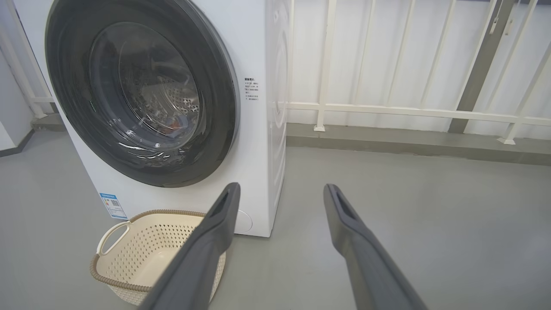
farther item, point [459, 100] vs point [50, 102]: point [50, 102]
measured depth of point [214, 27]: 15.5 inches
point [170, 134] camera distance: 21.9 inches
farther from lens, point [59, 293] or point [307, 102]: point [307, 102]
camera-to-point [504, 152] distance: 38.1 inches
